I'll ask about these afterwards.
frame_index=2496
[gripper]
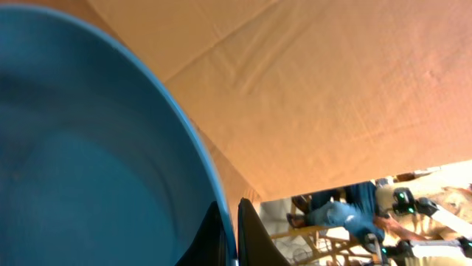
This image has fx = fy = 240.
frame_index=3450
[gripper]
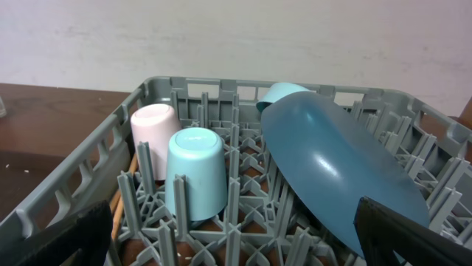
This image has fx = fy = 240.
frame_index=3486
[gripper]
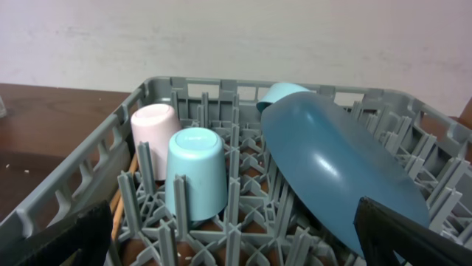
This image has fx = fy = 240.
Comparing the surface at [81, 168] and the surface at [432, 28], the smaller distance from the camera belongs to the surface at [81, 168].
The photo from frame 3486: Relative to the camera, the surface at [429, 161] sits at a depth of 14.8 inches.
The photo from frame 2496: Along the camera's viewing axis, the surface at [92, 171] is 6.2 inches out.
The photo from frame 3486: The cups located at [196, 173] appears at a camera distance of 9.3 inches.
